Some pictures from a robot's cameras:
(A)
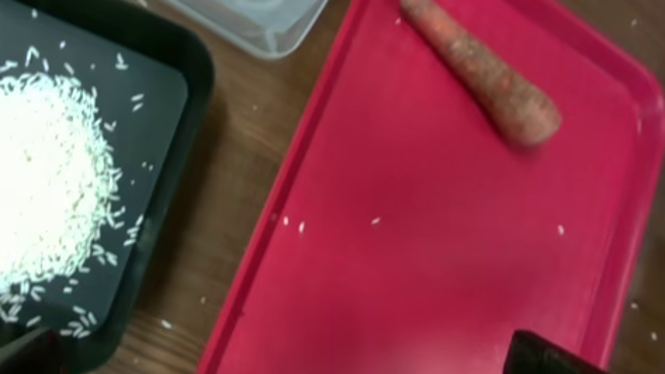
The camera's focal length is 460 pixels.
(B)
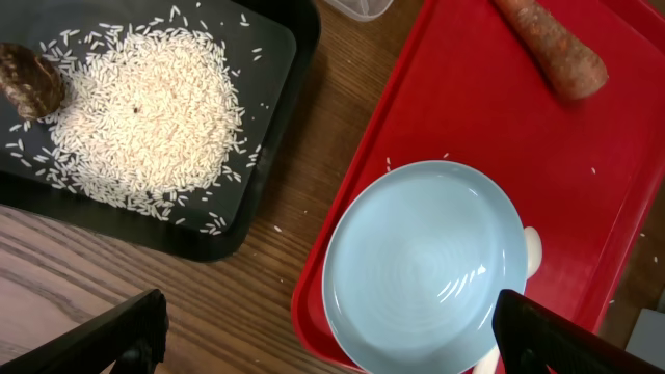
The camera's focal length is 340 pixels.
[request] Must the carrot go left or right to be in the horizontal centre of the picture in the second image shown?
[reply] Left.
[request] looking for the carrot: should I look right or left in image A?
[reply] Right.
